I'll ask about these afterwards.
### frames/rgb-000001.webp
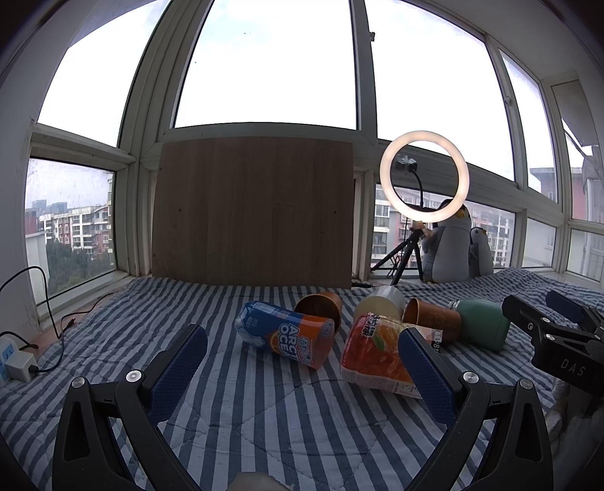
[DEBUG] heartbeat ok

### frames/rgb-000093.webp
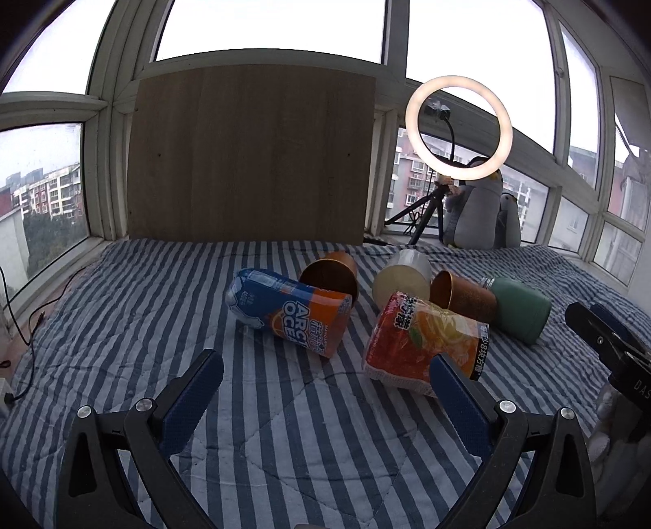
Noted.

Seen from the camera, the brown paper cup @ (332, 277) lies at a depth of 29.5cm.
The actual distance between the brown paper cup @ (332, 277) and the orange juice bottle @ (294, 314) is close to 8.4cm.
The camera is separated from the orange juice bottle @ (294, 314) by 22.7cm.
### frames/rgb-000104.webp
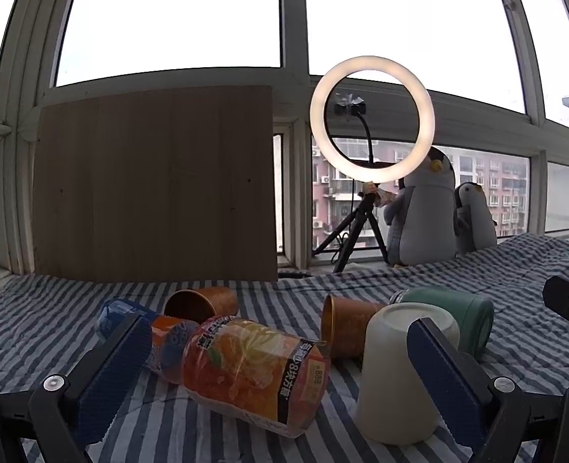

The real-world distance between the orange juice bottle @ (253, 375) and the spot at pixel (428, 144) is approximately 50.7cm.
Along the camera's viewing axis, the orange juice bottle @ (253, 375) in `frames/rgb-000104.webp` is 19.3cm out.
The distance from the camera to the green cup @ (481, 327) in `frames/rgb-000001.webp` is 27.7cm.
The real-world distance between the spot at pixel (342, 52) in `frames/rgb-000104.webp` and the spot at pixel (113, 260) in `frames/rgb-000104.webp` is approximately 73.7cm.
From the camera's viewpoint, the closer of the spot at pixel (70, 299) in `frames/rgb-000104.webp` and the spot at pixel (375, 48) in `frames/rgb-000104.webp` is the spot at pixel (70, 299) in `frames/rgb-000104.webp`.
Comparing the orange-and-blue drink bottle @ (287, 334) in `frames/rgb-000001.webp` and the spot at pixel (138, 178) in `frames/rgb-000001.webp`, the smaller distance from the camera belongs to the orange-and-blue drink bottle @ (287, 334) in `frames/rgb-000001.webp`.
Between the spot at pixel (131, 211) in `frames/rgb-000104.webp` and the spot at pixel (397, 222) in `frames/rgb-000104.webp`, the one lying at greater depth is the spot at pixel (397, 222) in `frames/rgb-000104.webp`.
